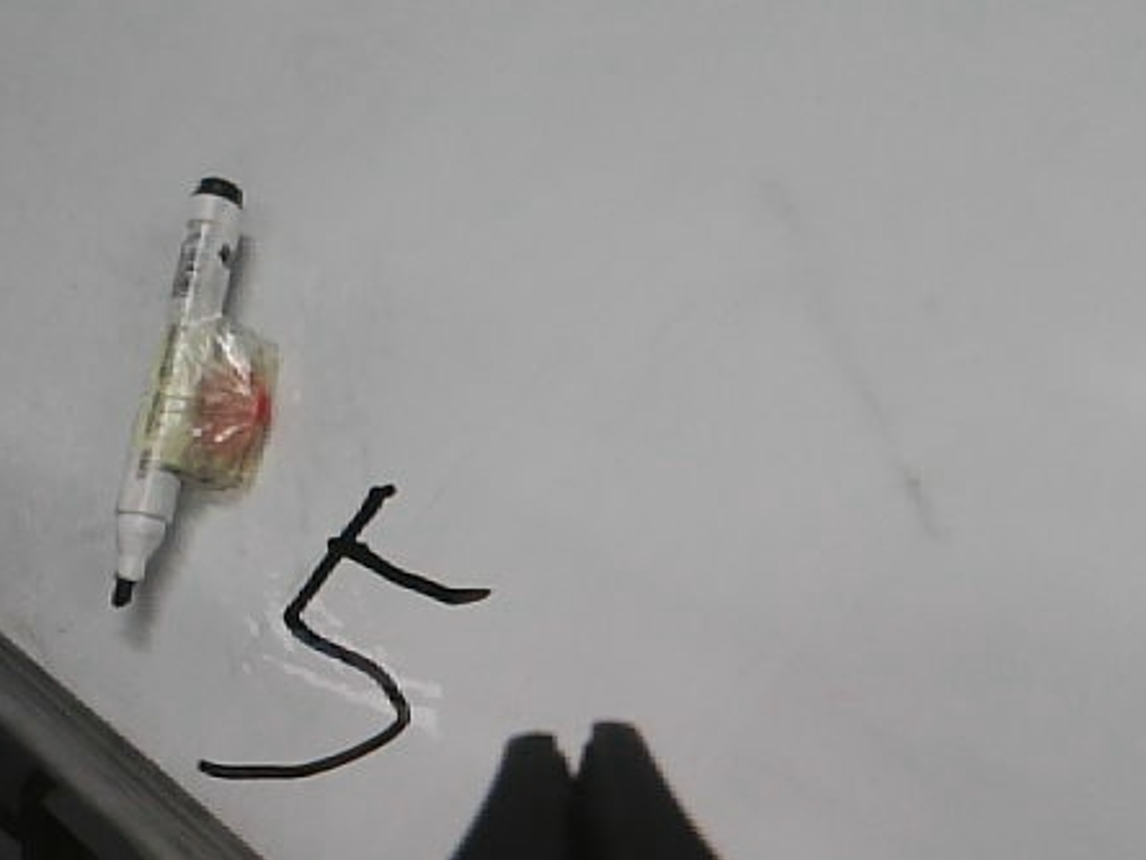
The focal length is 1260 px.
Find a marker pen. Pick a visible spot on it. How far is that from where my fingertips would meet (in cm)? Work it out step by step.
Where the fingertips would meet: pixel (590, 824), depth: about 11.7 cm
Marker pen: pixel (200, 280), depth: about 36.6 cm
Forward = object depth - fingertip depth = 36.6 - 11.7 = 24.9 cm
Right of the fingertips: about -11.1 cm
Down from the fingertips: about -9.0 cm
Total distance = sqrt(forward^2 + right^2 + down^2) = sqrt(24.9^2 + (-11.1)^2 + (-9.0)^2) = 28.7 cm
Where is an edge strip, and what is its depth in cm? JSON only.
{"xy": [34, 755], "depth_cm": 35.8}
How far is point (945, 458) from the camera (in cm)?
29.1
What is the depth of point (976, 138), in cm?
31.3
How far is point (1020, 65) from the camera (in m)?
0.314
